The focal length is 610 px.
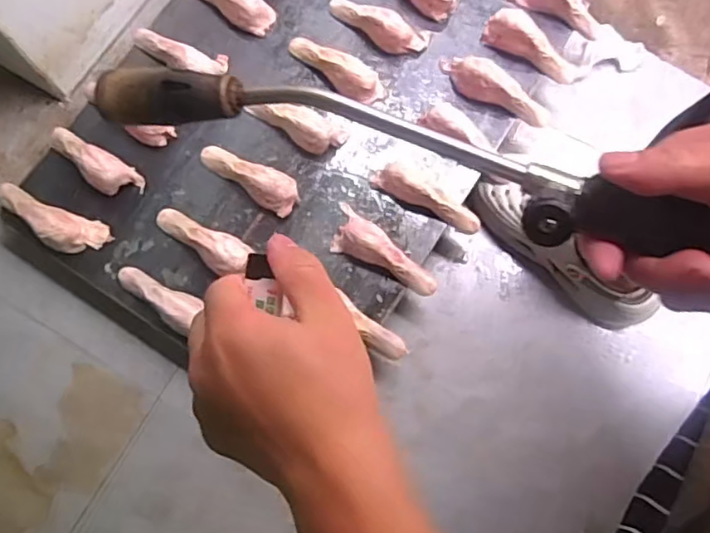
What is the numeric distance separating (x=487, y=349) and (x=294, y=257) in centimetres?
54.1

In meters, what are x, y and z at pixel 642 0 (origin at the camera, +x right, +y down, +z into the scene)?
(0.498, -0.461, 1.066)

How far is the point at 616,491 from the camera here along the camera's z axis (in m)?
0.767

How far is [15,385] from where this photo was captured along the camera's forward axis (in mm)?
777

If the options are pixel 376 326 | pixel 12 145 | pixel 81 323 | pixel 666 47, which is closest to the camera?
pixel 376 326

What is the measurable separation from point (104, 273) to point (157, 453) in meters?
0.235

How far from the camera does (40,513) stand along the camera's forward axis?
0.746 metres

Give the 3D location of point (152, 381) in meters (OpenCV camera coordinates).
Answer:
(-0.261, 0.148, 0.792)

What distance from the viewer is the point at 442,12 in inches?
32.72

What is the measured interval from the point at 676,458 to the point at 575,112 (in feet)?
1.959

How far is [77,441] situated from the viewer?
77.2 cm

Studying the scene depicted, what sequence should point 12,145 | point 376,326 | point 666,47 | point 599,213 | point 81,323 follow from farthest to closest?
point 666,47
point 12,145
point 81,323
point 376,326
point 599,213

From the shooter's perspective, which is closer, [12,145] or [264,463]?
[264,463]

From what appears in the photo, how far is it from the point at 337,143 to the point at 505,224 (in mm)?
242

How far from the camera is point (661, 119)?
0.895m

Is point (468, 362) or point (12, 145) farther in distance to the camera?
point (12, 145)

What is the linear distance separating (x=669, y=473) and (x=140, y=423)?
0.606 m

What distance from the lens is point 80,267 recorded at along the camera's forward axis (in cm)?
76.5

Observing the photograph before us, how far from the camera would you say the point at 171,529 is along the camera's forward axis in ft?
2.478

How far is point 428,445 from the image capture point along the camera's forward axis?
0.764m

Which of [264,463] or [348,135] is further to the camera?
[348,135]

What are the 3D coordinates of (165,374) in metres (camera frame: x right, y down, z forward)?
(-0.245, 0.139, 0.795)
